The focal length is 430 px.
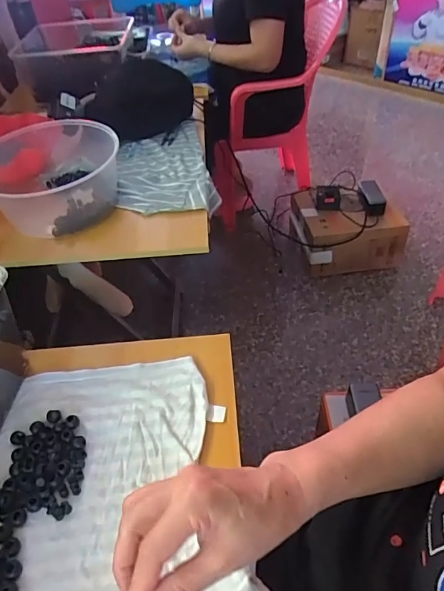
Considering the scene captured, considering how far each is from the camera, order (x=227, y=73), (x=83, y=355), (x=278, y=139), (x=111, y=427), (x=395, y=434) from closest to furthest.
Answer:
(x=395, y=434) → (x=111, y=427) → (x=83, y=355) → (x=227, y=73) → (x=278, y=139)

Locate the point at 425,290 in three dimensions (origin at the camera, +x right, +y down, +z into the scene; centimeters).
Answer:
(61.0, -1.4, 129.4)

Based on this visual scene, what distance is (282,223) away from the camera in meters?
1.560

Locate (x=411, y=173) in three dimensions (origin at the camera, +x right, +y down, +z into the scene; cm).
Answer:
(82.6, -53.2, 187.3)

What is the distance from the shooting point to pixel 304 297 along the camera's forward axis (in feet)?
4.318

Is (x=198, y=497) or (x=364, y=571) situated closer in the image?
(x=198, y=497)

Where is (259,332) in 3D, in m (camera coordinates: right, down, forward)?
(0.108, 0.104, 1.225)

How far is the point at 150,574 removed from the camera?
0.880ft

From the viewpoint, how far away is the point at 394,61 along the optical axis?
2379 mm

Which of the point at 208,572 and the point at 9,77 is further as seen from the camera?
the point at 9,77

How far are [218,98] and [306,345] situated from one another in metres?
0.788

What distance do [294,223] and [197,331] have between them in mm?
504

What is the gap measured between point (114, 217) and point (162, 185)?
0.373 ft

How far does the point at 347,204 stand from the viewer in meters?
1.368

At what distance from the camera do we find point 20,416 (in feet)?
1.629

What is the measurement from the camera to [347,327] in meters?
1.214

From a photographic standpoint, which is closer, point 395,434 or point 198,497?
point 198,497

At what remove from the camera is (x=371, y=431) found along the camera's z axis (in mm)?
367

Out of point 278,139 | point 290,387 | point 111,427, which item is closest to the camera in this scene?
point 111,427

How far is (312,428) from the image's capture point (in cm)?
101.1

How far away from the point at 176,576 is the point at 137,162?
2.380 feet

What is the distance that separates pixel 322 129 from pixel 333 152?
0.543ft

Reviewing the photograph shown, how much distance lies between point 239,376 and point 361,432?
0.761 metres
